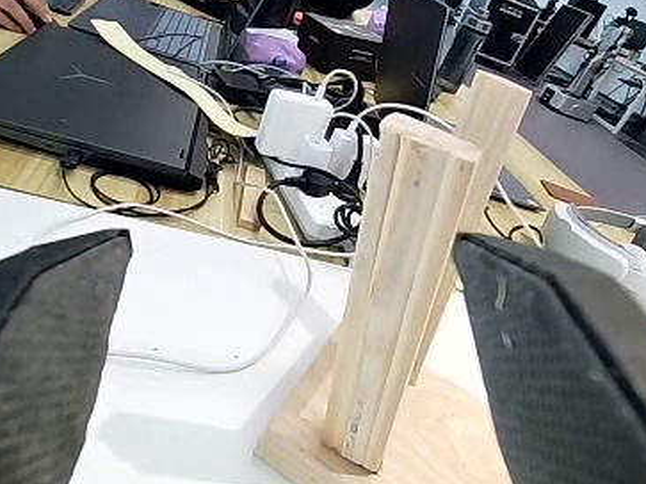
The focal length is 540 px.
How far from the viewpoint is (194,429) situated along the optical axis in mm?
339

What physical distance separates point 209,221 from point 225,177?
0.10m

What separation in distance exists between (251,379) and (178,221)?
20.5cm

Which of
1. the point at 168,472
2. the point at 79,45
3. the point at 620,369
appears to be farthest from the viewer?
the point at 79,45

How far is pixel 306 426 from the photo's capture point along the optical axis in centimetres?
34.1

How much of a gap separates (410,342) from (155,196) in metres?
0.36

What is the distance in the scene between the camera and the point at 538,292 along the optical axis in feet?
0.23

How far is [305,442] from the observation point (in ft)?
1.08

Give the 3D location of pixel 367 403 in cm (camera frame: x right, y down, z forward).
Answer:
(2.4, 8.9, 30.0)

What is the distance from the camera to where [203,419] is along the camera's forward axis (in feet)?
1.14

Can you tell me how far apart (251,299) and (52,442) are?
1.283 feet

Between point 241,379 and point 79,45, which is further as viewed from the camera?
point 79,45

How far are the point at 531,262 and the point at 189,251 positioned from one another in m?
0.44

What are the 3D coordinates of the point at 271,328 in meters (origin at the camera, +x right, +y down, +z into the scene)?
(-0.043, 0.071, 0.443)

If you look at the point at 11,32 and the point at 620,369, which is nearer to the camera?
the point at 620,369

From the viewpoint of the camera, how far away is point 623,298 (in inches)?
2.69

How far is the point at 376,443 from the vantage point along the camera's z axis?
31.3 cm

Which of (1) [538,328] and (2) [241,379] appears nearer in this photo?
(1) [538,328]

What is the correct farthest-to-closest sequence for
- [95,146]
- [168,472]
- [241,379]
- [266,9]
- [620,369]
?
[266,9]
[95,146]
[241,379]
[168,472]
[620,369]

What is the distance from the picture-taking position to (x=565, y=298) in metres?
0.07

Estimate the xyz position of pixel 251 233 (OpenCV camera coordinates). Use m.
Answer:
(-0.075, -0.009, 0.553)

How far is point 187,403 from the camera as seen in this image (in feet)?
1.16

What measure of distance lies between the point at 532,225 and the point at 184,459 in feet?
2.25
